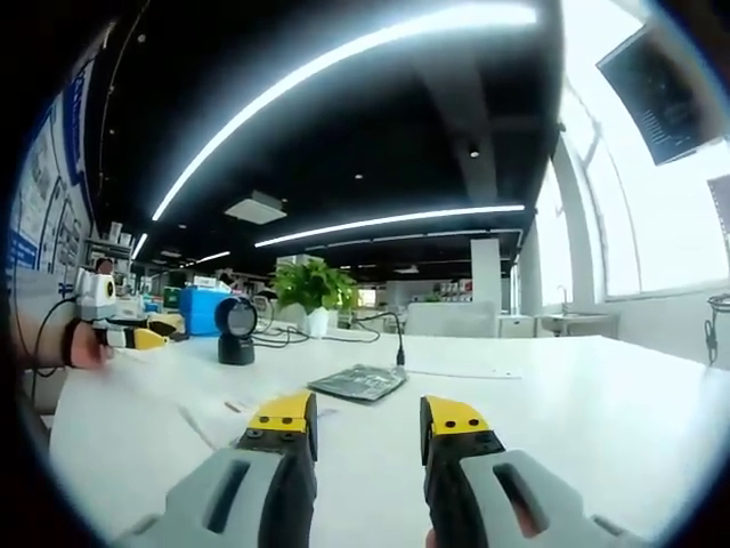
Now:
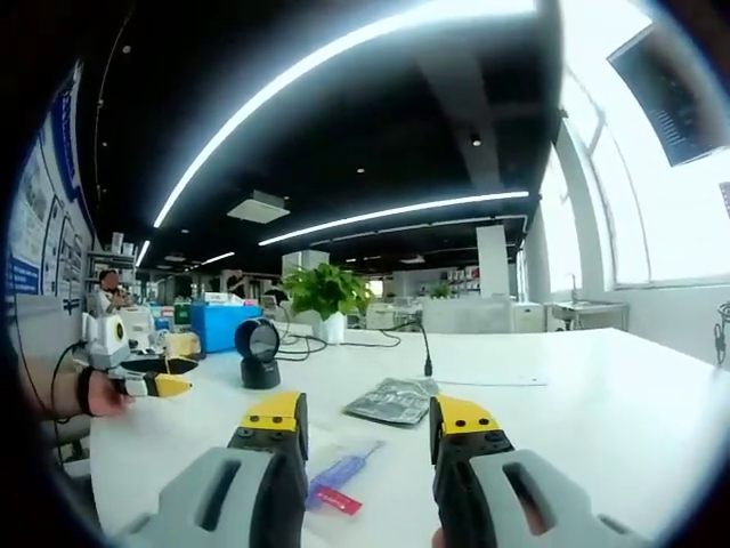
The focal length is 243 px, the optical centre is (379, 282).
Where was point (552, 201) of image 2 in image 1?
[548, 215]
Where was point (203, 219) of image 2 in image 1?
[201, 216]
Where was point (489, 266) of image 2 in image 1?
[482, 279]
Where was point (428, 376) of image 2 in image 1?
[400, 365]
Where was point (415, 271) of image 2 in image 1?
[409, 281]
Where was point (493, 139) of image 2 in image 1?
[491, 151]
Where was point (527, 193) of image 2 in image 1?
[523, 207]
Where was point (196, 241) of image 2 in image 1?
[193, 238]
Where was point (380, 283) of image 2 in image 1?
[373, 292]
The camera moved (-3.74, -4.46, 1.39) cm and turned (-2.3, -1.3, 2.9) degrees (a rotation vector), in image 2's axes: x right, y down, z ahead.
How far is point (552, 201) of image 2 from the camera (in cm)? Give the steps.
Same point in image 1: (548, 215)
Lens distortion: too large to triangulate
Estimated depth ≈ 280.4 cm
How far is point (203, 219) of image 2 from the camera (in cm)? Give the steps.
Same point in image 1: (201, 216)
Lens distortion: too large to triangulate
Estimated depth ≈ 395.0 cm
